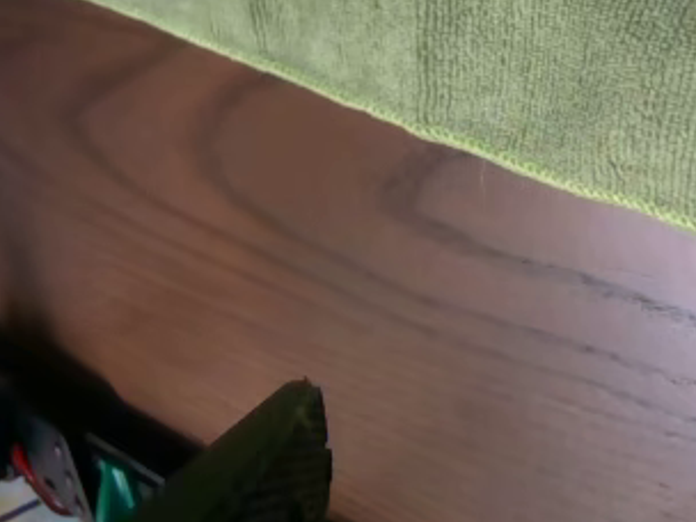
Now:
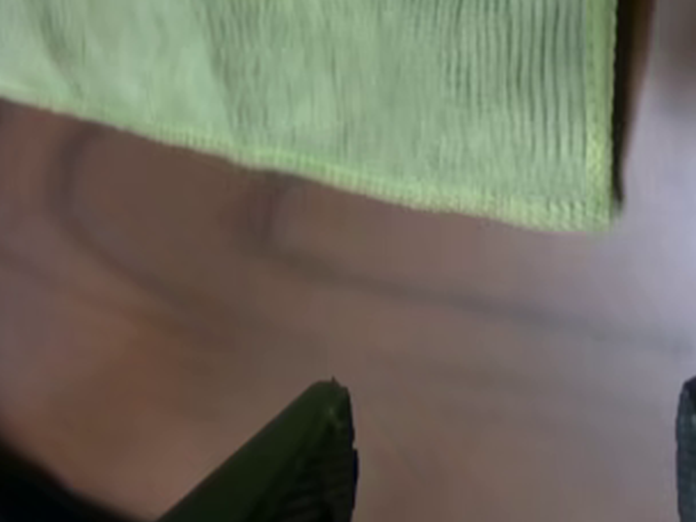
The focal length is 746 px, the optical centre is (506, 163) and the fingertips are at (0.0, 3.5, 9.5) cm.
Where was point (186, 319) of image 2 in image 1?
[304, 259]
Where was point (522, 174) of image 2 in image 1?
[690, 186]
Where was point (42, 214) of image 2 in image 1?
[180, 147]
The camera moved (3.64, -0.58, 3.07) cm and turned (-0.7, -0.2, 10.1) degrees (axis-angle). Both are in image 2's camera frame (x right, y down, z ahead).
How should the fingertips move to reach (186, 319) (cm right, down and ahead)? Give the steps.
In image 1: (304, 259)
Lens distortion: small
With the camera's turn undone = (304, 259) rotated by (0.7, 0.2, -10.1) degrees = (326, 283)
Parallax in x = 326 - 186 = 140 px
Pixels from centre = 326 - 506 = -180 px
Depth = (focal length · move right - pixels from centre · move ahead) / parallax = (746 · 3.64 - (-180) · 3.07) / 140 = (2715.44 - (-552.6)) / 140 = 3268.04 / 140 = 23.3 cm
Right of the camera = (x - centre x) · depth / focal length = (186 - 506) · 23.3 / 746 = -10.0 cm
Down from the camera = (y - centre y) · depth / focal length = (319 - 163) · 23.3 / 746 = 4.9 cm
From the fingertips = (right, down, depth) - fingertips = (-10.0, 4.9, 23.3) - (0.0, 3.5, 9.5) = (-10.0, 1.4, 13.8) cm
Between the fingers? no
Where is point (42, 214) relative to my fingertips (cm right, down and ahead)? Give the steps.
In image 1: (180, 147)
Lens distortion: small
With the camera's turn undone = (180, 147) rotated by (0.7, 0.2, -10.1) degrees = (185, 195)
Parallax in x = 185 - 42 = 143 px
Pixels from centre = 185 - 506 = -321 px
Depth = (focal length · move right - pixels from centre · move ahead) / parallax = (746 · 3.64 - (-321) · 3.07) / 143 = (2715.44 - (-985.47)) / 143 = 3700.91 / 143 = 25.9 cm
Right of the camera ≈ -16.3 cm
Down from the camera ≈ 1.8 cm
From the fingertips = (right, down, depth) - fingertips = (-16.3, 1.8, 25.9) - (0.0, 3.5, 9.5) = (-16.3, -1.7, 16.4) cm
Between the fingers? no
